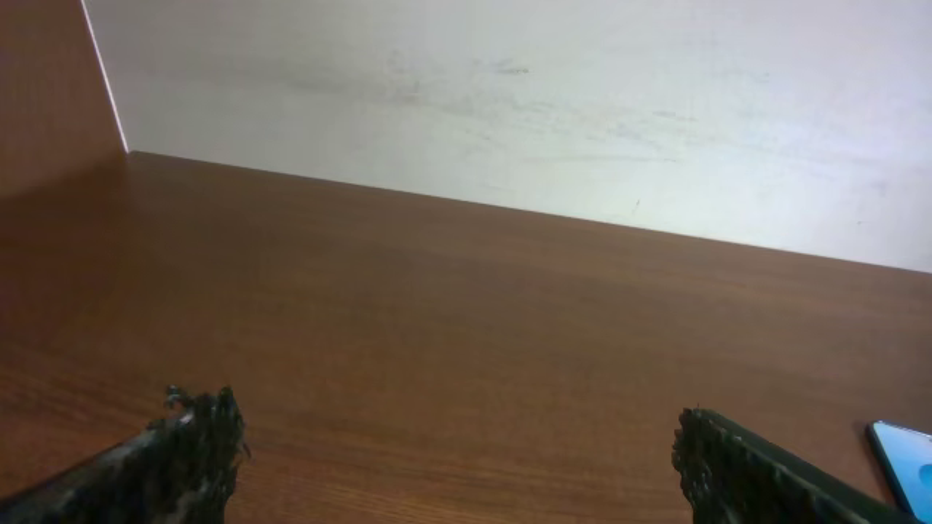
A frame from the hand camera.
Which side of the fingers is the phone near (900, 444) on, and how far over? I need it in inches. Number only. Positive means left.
-11.9

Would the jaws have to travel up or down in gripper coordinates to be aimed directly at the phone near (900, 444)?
down

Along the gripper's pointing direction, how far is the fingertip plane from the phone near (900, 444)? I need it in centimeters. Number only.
16.8

